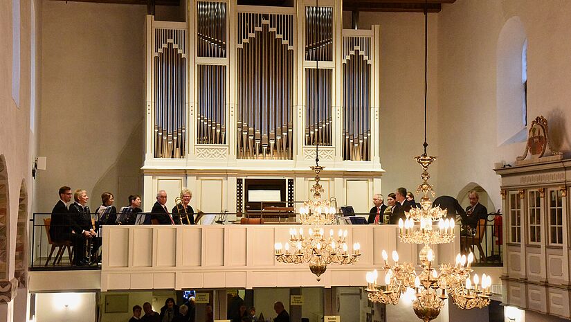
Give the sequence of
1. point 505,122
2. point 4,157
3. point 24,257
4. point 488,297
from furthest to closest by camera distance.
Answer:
point 505,122 > point 24,257 > point 4,157 > point 488,297

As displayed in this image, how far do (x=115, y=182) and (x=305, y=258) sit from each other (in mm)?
8834

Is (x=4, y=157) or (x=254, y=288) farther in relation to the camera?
(x=254, y=288)

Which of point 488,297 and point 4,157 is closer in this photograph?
point 488,297

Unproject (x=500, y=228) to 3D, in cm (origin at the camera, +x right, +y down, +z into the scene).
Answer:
(413, 131, 1472)

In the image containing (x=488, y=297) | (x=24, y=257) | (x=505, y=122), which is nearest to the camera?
(x=488, y=297)

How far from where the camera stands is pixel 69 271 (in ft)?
43.8

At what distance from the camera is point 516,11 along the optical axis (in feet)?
48.6

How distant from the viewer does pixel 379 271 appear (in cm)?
1399

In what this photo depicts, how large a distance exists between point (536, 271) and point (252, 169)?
6262 millimetres

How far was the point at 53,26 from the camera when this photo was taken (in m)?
17.8

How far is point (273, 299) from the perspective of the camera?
1542 cm

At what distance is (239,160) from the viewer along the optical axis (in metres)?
16.5

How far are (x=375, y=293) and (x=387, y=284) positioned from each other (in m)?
0.31

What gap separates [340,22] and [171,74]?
3.96m

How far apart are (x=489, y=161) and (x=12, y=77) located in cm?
989

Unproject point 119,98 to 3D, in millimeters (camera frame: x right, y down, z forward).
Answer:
(-3936, -1476, 18109)

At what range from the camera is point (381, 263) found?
1416 centimetres

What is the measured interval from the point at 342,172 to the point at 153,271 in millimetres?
5099

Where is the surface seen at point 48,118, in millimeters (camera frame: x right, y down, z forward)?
(-5497, -980, 17750)

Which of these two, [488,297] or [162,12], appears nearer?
[488,297]

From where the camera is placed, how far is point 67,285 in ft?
43.7

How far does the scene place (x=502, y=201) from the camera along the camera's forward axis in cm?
1420
